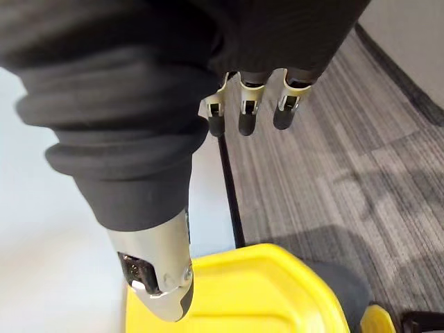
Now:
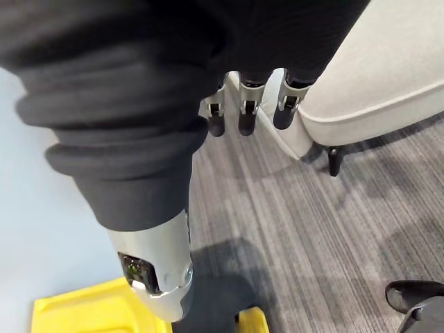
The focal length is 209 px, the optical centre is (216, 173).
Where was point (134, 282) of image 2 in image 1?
on the gripper
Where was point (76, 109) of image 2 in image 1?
on the gripper
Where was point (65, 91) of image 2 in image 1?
on the gripper
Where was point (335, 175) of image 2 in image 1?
out of view
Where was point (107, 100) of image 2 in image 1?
on the gripper
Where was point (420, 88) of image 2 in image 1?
out of view
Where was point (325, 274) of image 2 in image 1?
out of view
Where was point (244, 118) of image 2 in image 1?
on the gripper
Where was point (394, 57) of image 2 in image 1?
out of view
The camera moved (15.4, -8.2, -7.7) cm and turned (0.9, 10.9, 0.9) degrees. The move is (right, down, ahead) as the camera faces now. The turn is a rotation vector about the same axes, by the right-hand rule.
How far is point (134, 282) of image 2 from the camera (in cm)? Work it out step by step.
In image 1: it moves with the camera, so can't triangulate
Depth ≈ 7.1 cm
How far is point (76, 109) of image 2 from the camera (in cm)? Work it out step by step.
In image 1: it moves with the camera, so can't triangulate
Depth ≈ 4.4 cm
